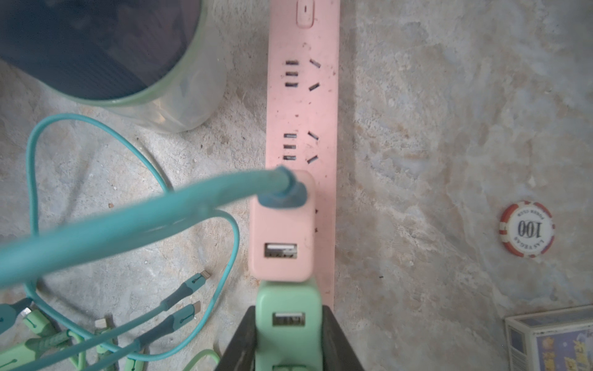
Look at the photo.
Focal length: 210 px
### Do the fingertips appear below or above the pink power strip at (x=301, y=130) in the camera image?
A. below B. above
A

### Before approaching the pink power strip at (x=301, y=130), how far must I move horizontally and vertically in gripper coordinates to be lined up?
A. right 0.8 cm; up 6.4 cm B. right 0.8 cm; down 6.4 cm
A

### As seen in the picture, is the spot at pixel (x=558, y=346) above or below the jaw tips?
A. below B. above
A

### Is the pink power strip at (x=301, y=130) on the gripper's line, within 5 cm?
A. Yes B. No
B

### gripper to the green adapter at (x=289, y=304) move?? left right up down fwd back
Right 0.0 cm; up 1.8 cm; back 0.8 cm.

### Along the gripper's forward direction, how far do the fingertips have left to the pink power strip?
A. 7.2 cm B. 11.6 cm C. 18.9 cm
A

